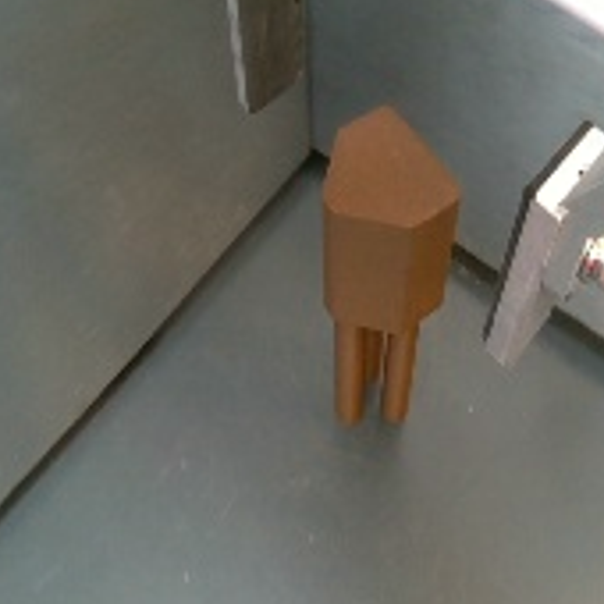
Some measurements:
<question>The surface at (136, 172) is how far from the camera? (Unit: cm) Number only.</question>
<answer>26.0</answer>
<question>Straight-line distance, the surface at (246, 396) to the surface at (421, 410)? (Unit: cm) Number only.</question>
<answer>7.8</answer>
<question>For this image, determine the depth of the surface at (481, 222). (Unit: cm) Number only.</question>
<answer>26.9</answer>
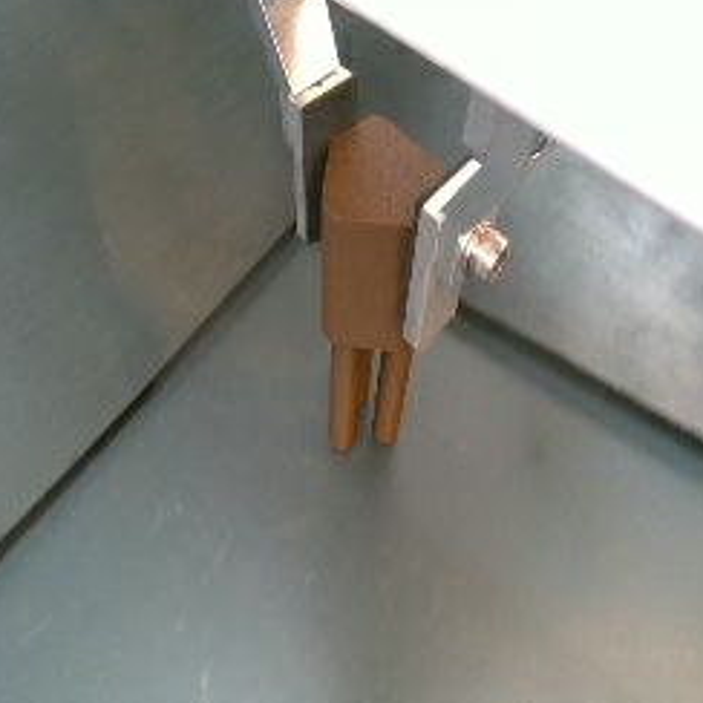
<question>The surface at (266, 324) is how far from the camera? (Unit: cm) Number only.</question>
<answer>24.0</answer>
<question>Straight-line distance, the surface at (73, 378) to the surface at (162, 618)? (Unit: cm) Number only.</question>
<answer>8.5</answer>
<question>For this image, determine the depth of the surface at (352, 445). (Unit: cm) Number only.</question>
<answer>19.9</answer>
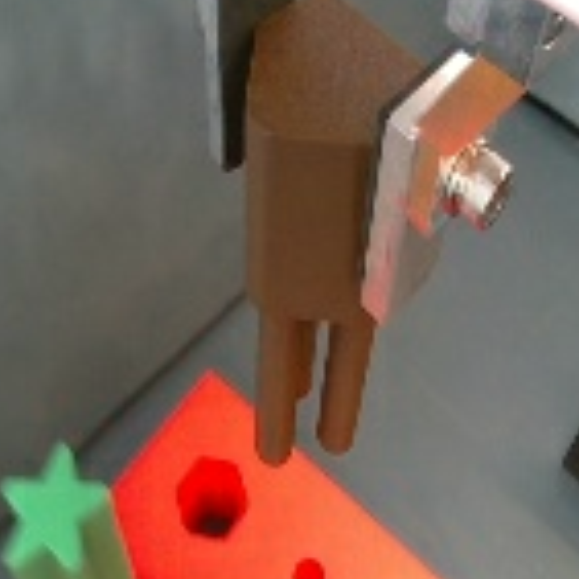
<question>The surface at (59, 461) is how far from the camera? (Unit: cm) Number only.</question>
<answer>21.4</answer>
<question>Straight-line distance, the surface at (170, 515) to the surface at (383, 260)? (Unit: cm) Number only.</question>
<answer>22.9</answer>
<question>For this image, determine the depth of the surface at (494, 338). (Unit: cm) Number only.</question>
<answer>44.3</answer>
